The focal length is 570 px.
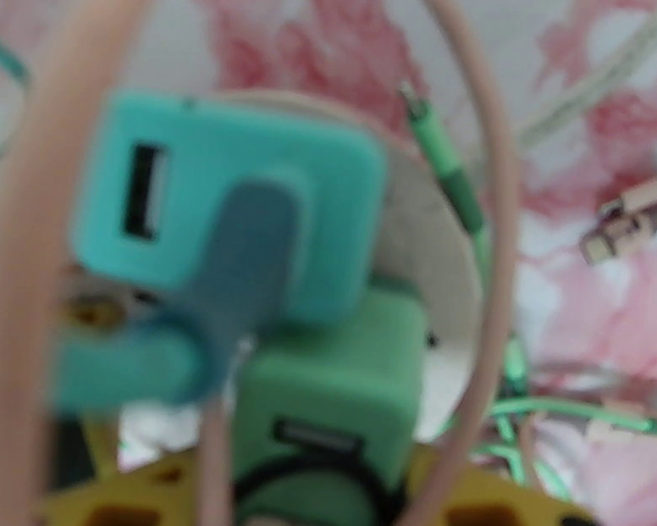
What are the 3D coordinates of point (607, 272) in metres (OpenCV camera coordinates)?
(0.085, 0.005, 0.156)

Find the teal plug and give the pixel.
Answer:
(235, 213)

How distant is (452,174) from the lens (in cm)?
11.8

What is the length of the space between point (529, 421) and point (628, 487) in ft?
0.213

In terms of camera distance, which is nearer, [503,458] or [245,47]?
[245,47]

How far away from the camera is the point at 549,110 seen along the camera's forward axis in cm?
14.4

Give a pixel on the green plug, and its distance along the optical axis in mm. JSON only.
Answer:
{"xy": [337, 374], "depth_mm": 72}

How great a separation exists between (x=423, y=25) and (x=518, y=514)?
0.119 m

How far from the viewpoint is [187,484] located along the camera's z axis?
77 mm

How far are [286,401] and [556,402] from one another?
0.116m

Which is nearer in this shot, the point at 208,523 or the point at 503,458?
the point at 208,523

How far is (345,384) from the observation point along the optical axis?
0.072 metres

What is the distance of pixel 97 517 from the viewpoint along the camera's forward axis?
69 millimetres

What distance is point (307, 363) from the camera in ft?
0.243

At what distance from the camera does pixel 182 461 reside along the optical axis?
8.3 cm

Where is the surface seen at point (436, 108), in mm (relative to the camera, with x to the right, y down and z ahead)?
(29, -40, 143)

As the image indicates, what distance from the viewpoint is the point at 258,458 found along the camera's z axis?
7.4 cm

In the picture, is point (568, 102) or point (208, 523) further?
point (568, 102)

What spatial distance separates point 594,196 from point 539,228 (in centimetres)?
2.0
